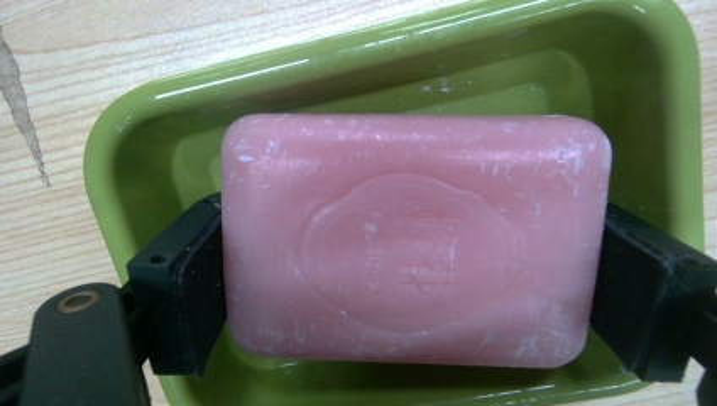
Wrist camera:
Does the spot at column 29, row 195 lie beyond 29cm of the camera? (yes/no)
Answer:
No
distance camera the spot at column 34, row 73
(in centimetres) Just the number.
Answer:
11.2
Of the spot at column 437, row 98 and the spot at column 413, row 200, which is a longer way from the camera?
Answer:
spot at column 437, row 98
Are the camera and the spot at column 651, row 54 separated by more than 4cm? (yes/no)
Answer:
Yes
